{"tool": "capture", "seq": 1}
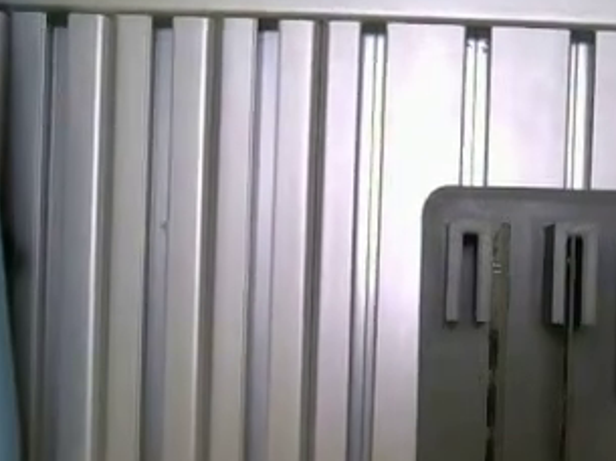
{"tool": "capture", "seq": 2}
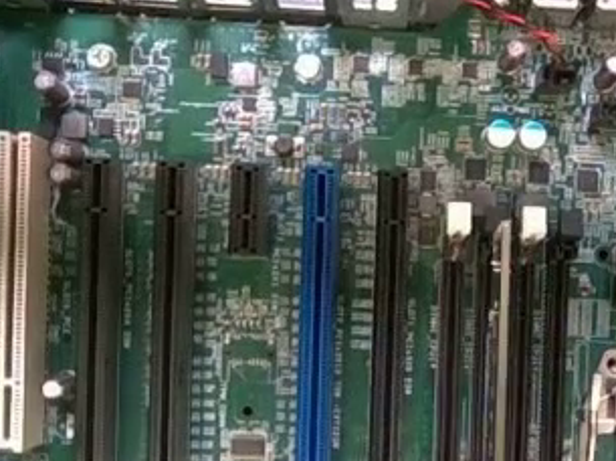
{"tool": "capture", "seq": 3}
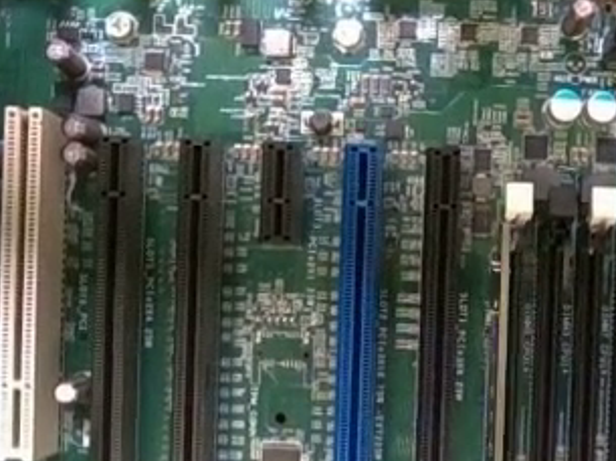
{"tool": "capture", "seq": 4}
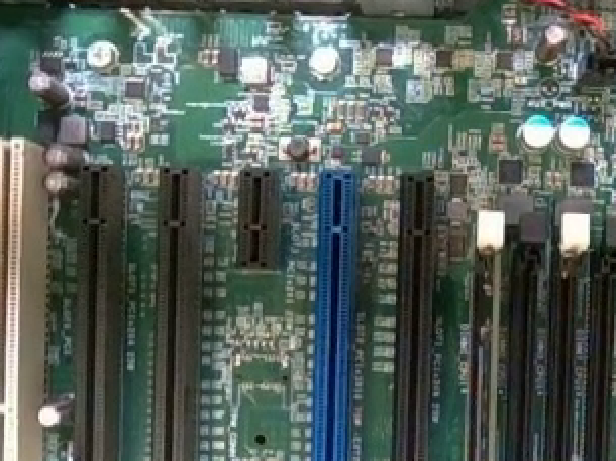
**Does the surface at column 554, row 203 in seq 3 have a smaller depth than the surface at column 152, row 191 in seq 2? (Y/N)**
Y

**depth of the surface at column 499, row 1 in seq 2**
8.9 in

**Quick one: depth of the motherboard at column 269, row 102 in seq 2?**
9.5 in

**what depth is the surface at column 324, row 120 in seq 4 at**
8.5 in

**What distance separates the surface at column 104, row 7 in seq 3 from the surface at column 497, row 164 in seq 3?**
4.3 in

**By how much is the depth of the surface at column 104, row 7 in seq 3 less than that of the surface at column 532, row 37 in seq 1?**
3.1 in

